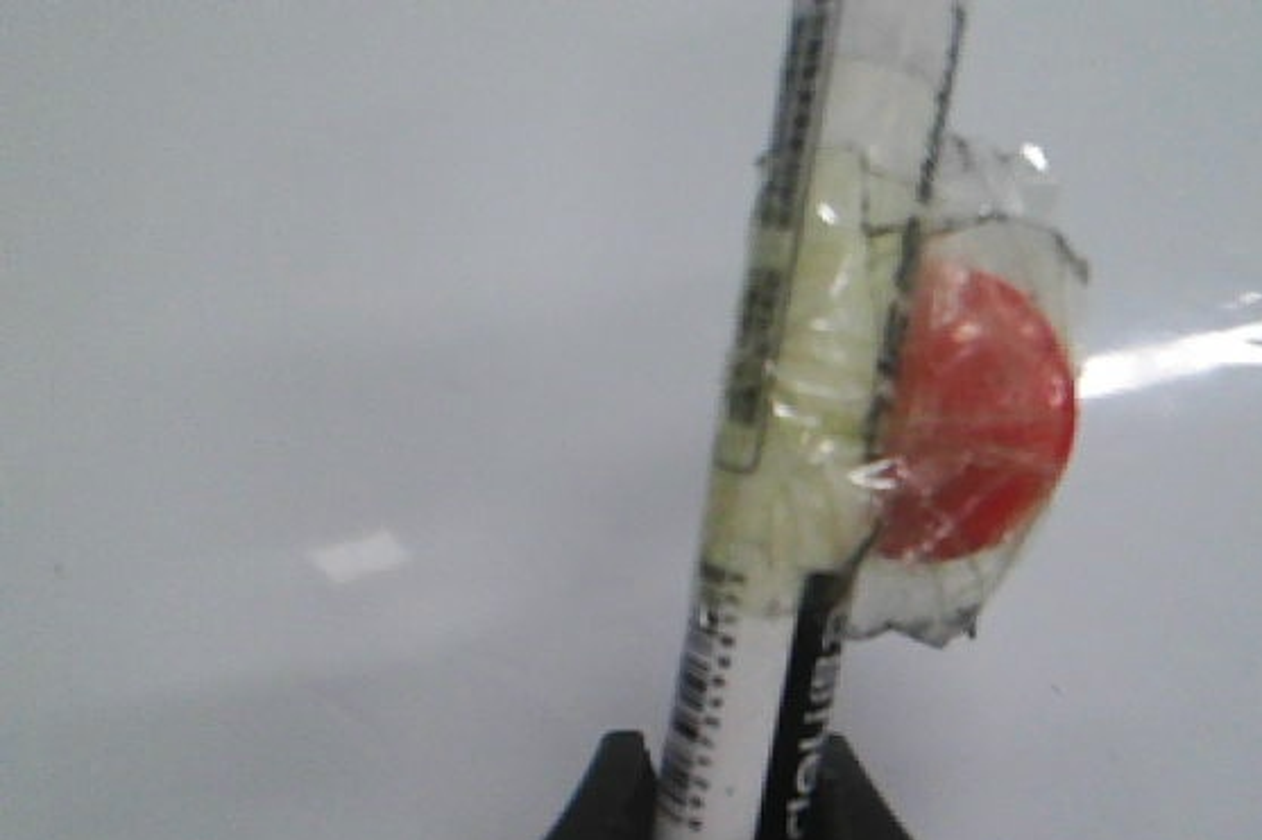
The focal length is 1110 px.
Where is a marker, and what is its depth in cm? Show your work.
Location: (864, 100)
Endpoints: (706, 524), (862, 552)
Span in pixels = √((862 − 706)² + (552 − 524)²) = 158 px
Real span ≈ 1.4 cm
Distance from the camera = focal length × real span ÷ span in pixels = 1110 × 1.4 ÷ 158 = 9.8 cm
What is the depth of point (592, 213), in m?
0.199
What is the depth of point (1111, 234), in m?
0.193
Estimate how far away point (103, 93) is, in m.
0.202
